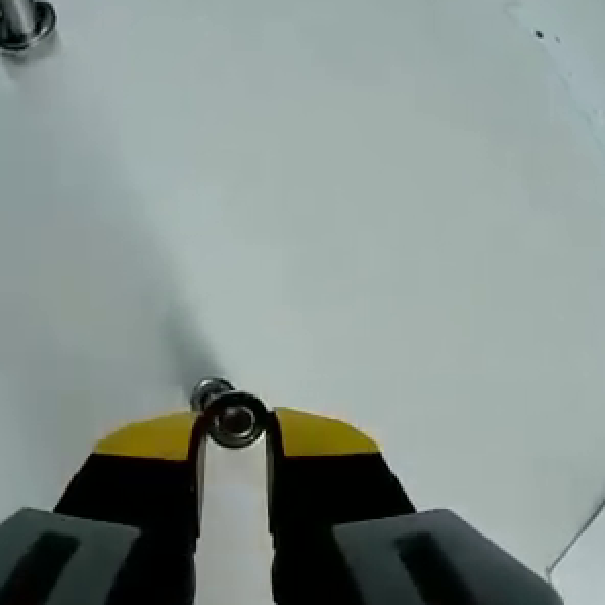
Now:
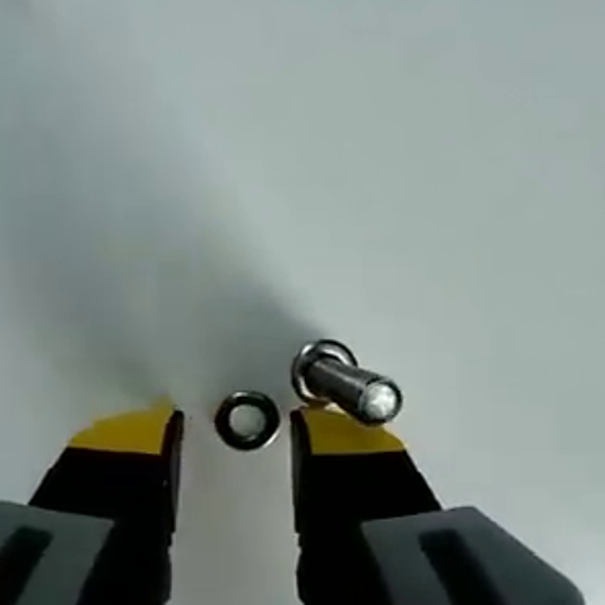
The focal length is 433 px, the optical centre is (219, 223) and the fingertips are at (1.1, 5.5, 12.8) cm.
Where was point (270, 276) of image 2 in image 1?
[201, 324]
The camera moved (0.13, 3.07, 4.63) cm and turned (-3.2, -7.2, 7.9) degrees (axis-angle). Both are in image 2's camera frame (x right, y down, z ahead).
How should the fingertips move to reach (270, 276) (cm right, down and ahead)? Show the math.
Same point in image 1: (201, 324)
Lens distortion: too large to triangulate
Depth ≈ 13.3 cm
Right of the camera = (x - centre x) * depth / focal length = (270 - 219) * 13.3 / 433 = 1.6 cm
Down from the camera = (y - centre y) * depth / focal length = (276 - 223) * 13.3 / 433 = 1.6 cm
From the fingertips = (right, down, depth) - fingertips = (1.6, 1.6, 13.3) - (1.1, 5.5, 12.8) = (0.5, -3.9, 0.5) cm
Between the fingers? no
